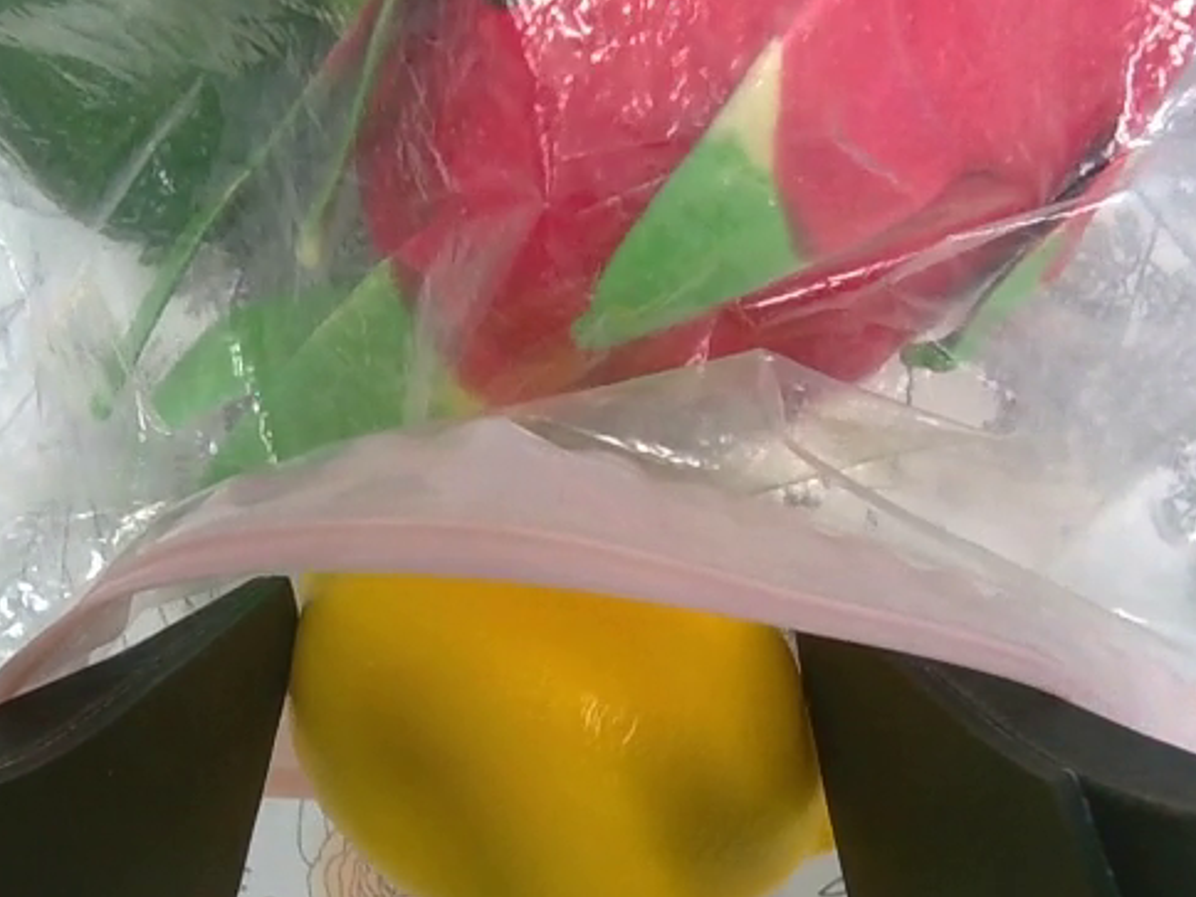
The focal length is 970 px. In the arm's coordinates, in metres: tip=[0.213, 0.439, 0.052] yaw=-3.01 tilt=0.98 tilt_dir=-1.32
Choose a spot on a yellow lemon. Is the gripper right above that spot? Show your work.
Yellow lemon: at (552, 779)
Spot straight below the gripper: (542, 605)
Gap right in the picture ≈ 0.005 m
Gap up in the picture ≈ -0.022 m
Picture right, in the arm's axes = (cos(yaw), sin(yaw)) = (cos(-3.01), sin(-3.01)) = (-0.991, -0.131)
Picture up, in the arm's axes = (-sin(yaw), cos(yaw)) = (0.131, -0.991)
Move = gap right · picture right + gap up · picture up = 0.005 · (-0.991, -0.131) + (-0.022) · (0.131, -0.991) = (-0.008, 0.021) m
New position = tip + move = (0.213, 0.439) + (-0.008, 0.021) = (0.205, 0.460) m
Distance to move = √((-0.008)² + 0.021²) = 0.022 m
Lined up (within 0.02 m)? 0.022 ≥ 0.02, so no
